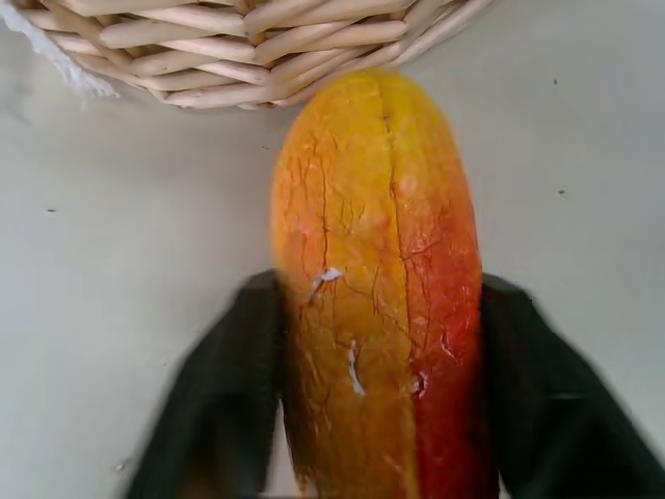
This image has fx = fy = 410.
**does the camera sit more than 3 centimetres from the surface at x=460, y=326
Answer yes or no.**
Yes.

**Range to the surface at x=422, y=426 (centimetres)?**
6.3 centimetres.

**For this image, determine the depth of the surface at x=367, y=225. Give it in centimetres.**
7.0 centimetres.

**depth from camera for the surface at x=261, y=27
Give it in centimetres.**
8.8 centimetres.

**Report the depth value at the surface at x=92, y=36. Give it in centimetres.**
9.8 centimetres.

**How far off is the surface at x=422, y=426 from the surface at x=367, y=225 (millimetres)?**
33 millimetres.

